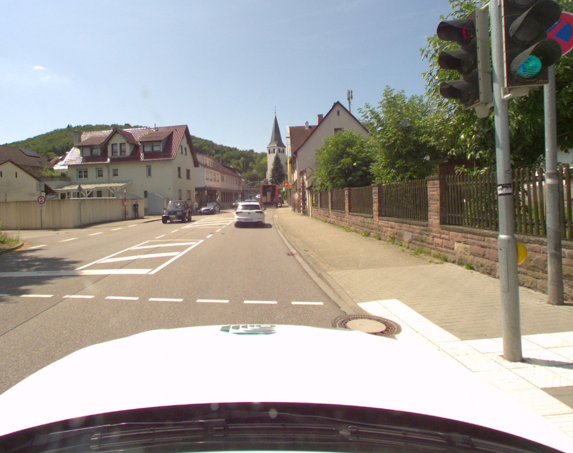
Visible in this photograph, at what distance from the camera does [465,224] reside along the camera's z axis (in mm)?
7337

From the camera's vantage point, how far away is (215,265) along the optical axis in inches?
317

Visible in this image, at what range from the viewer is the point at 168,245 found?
36.8 ft

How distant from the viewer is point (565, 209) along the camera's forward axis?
5011mm

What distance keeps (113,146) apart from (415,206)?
136ft

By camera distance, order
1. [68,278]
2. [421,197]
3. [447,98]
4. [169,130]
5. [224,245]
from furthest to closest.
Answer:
[169,130]
[224,245]
[421,197]
[68,278]
[447,98]

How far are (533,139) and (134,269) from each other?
809cm

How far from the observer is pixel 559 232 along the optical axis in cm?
521

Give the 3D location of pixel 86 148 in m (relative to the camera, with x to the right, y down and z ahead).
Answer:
(-26.05, -9.91, 40.52)

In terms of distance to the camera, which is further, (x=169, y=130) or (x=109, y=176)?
(x=169, y=130)

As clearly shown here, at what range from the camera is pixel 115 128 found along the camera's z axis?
39123 millimetres

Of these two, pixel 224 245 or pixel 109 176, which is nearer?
pixel 224 245

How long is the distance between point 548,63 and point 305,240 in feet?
31.4

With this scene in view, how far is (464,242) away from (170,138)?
41.1 m

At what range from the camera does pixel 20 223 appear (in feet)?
73.4

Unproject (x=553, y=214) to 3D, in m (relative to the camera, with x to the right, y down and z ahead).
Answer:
(3.35, -0.18, 4.80)

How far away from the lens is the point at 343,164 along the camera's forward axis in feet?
61.0

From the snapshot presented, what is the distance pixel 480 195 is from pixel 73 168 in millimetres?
46113

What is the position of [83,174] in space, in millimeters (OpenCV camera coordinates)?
(-26235, -6579, 40462)

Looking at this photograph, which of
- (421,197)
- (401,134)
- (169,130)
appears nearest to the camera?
(421,197)

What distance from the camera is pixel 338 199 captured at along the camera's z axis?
17497 millimetres

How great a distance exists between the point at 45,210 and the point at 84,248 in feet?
50.4

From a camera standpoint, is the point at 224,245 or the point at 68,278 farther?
the point at 224,245
